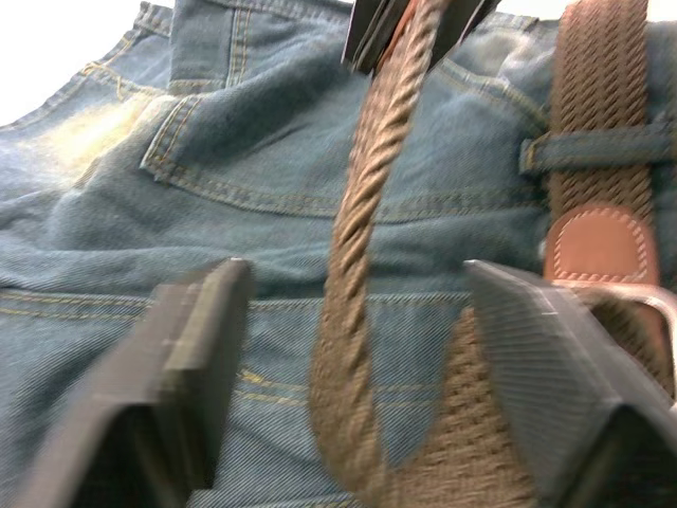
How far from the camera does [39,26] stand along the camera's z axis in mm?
347

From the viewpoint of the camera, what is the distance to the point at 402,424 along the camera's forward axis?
0.427 feet

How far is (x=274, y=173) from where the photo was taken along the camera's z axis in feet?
0.679

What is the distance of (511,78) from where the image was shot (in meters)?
0.181

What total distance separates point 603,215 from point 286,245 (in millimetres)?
119

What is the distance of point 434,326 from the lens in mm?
144

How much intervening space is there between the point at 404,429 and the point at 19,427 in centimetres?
15.1

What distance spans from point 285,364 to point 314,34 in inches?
7.50

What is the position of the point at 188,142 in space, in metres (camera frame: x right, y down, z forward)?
(-0.074, -0.057, 0.215)

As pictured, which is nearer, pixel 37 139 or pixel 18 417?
pixel 18 417

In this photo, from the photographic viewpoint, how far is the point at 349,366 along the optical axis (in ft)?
0.259

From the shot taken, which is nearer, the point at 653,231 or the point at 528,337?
the point at 528,337

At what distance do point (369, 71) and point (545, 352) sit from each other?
0.256 ft

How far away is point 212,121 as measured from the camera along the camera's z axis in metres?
0.217

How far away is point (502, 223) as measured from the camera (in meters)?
0.158

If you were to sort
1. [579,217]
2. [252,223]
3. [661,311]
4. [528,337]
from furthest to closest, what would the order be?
[252,223] > [579,217] > [661,311] > [528,337]

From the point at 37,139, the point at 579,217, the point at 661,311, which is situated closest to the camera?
the point at 661,311

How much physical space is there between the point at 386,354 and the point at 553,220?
76 millimetres

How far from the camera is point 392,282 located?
0.159 m

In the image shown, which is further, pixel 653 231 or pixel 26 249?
pixel 26 249

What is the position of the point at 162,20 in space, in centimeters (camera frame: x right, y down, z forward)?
(-12.9, -17.7, 31.7)

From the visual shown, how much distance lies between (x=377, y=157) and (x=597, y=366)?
0.065 meters

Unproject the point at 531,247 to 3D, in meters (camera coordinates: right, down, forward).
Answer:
(0.075, -0.002, 0.156)
